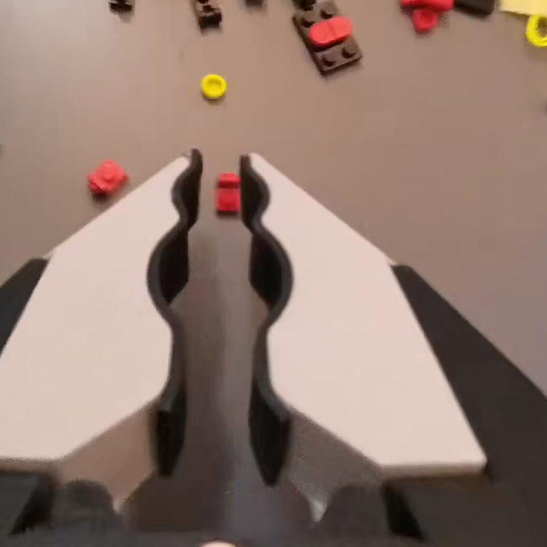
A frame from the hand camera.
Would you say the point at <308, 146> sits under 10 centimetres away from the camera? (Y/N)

N

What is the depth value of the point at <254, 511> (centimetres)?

It's about 16.5 centimetres away.

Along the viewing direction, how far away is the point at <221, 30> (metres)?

Around 0.176 metres.

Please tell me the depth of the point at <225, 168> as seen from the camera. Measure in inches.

I'd say 6.8 inches.

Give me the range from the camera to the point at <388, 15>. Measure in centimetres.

Close to 19.0 centimetres.

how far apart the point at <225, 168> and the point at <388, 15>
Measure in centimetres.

They're about 8.5 centimetres apart.

